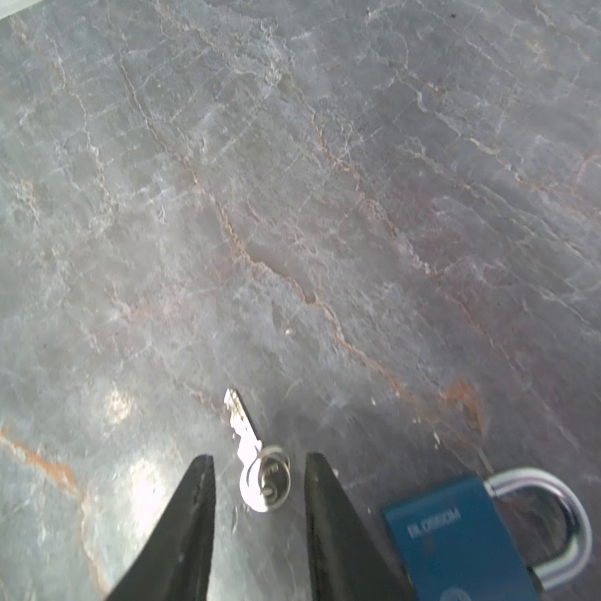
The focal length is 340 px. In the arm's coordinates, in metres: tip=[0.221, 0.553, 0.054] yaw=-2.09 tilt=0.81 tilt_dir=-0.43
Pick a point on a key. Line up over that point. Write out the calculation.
Key: pixel (258, 471)
Where the gripper would land: (264, 461)
Offset right in the image ≈ -0.003 m
Offset up in the image ≈ -0.003 m
Image right, in the arm's axes = (cos(yaw), sin(yaw)) = (cos(-2.09), sin(-2.09)) = (-0.496, -0.868)
Image up, in the arm's axes = (-sin(yaw), cos(yaw)) = (0.868, -0.496)
Move = offset right × image right + offset up × image up = -0.003 × (-0.496, -0.868) + (-0.003) × (0.868, -0.496) = (-0.001, 0.004) m
Target = tip + move = (0.221, 0.553) + (-0.001, 0.004) = (0.220, 0.557) m
Length of the move = √((-0.001)² + 0.004²) = 0.004 m
Lined up already (within 0.02 m)? 0.004 < 0.02, so yes
